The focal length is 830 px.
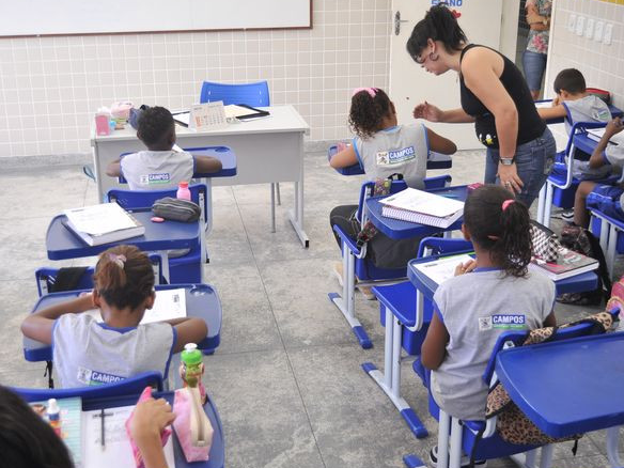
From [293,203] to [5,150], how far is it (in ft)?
9.26

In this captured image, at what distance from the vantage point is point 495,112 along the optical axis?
12.5 ft

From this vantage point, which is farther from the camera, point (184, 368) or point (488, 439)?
point (488, 439)

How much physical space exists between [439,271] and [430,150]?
1.64 metres

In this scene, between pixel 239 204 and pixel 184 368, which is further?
pixel 239 204

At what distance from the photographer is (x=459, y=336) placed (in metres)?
2.62

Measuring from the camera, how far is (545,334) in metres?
2.39

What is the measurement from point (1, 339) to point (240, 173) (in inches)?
73.9

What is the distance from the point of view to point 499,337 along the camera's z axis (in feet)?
7.84

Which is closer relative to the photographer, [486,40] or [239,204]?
[239,204]

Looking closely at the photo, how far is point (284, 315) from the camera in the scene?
456 cm

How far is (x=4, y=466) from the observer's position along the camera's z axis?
3.63 ft

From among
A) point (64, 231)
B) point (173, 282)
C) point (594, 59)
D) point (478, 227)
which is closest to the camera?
point (478, 227)

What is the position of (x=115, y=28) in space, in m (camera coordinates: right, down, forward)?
(-1.68, -1.76, 7.11)

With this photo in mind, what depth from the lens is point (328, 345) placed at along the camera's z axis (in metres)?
4.22

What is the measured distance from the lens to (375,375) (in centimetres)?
386

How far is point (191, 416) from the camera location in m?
2.00

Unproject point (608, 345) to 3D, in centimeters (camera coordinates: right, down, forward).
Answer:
(84, 32, 238)

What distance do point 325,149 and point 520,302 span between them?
17.5ft

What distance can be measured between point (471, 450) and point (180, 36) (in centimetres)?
542

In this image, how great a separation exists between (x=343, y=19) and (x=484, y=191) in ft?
16.9

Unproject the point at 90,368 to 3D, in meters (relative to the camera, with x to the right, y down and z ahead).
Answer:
(-0.63, 0.38, 2.37)

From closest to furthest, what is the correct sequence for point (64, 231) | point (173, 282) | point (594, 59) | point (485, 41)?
point (64, 231) → point (173, 282) → point (594, 59) → point (485, 41)
